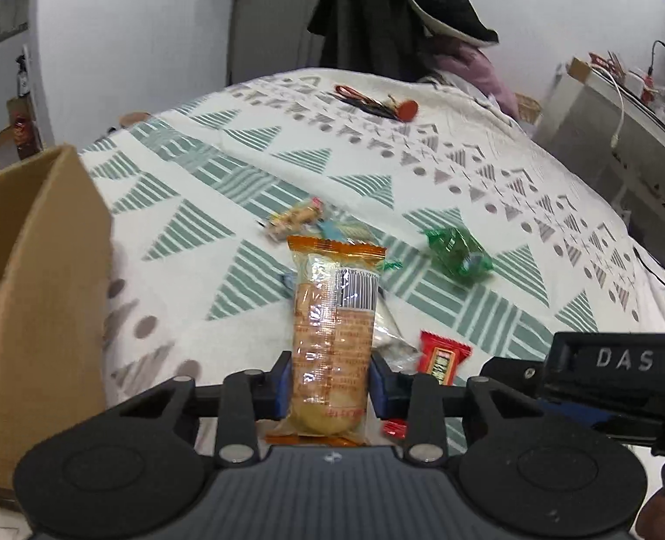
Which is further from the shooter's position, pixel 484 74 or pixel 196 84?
pixel 196 84

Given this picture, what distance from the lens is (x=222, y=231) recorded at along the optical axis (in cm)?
24.4

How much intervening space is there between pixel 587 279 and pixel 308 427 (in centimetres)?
32.2

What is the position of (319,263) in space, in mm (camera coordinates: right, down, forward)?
(-6, -3, 141)

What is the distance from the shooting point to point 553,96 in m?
0.43

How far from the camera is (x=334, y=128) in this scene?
394mm

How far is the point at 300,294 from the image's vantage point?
0.451 ft

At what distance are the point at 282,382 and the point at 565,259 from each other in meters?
0.32

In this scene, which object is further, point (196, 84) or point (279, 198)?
point (196, 84)

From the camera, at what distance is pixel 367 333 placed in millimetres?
133

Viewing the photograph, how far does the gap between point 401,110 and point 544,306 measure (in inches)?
14.31

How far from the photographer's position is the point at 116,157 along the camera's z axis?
0.30 m

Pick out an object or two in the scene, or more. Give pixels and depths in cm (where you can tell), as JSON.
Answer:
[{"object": "cardboard box", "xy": [44, 270]}, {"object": "red wrapper", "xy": [442, 359], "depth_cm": 16.9}, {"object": "cracker packet", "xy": [333, 335], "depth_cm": 13.1}, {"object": "bed", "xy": [487, 174], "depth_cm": 37.6}, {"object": "green bag", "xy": [459, 257], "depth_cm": 21.7}]

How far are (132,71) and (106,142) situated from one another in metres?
1.00

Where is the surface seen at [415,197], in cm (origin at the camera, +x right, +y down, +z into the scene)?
(8.1, -7.2, 30.7)

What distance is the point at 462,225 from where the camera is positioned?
28.4 centimetres

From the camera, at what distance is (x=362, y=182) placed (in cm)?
30.8

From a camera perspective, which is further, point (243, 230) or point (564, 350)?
point (243, 230)
